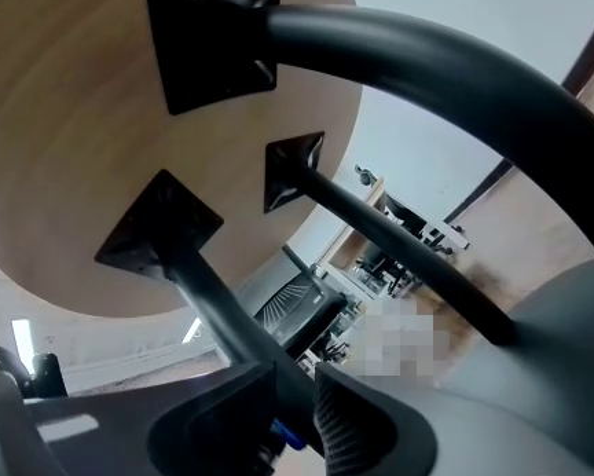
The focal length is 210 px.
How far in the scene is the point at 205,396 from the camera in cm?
5.6

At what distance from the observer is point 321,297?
948 mm

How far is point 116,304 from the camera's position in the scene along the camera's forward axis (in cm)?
40.1

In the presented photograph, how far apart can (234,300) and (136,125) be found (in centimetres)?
30.6

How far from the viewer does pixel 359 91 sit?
56.2cm

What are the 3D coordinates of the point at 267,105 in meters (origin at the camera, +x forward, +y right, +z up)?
(0.389, -0.058, 0.267)

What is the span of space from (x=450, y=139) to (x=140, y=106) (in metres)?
1.940

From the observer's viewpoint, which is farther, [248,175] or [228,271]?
[228,271]

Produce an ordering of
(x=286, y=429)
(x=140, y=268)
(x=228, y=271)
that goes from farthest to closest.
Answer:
(x=228, y=271) → (x=140, y=268) → (x=286, y=429)

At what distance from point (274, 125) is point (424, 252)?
0.425m

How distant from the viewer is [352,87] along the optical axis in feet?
1.742

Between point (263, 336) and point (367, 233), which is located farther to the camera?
point (367, 233)

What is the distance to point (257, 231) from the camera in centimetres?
64.8

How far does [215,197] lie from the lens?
1.469 ft

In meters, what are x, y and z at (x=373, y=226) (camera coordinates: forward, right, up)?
(0.471, 0.176, 0.029)

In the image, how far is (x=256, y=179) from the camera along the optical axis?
505 millimetres

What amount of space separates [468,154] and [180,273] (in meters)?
2.009

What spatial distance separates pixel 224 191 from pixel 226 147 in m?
0.104

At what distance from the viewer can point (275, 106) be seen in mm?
406

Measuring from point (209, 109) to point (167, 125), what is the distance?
7.6cm

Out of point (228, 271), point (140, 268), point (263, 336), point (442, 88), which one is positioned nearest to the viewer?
point (442, 88)

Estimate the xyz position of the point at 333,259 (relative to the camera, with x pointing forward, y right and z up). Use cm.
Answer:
(147.2, 25.9, -14.9)
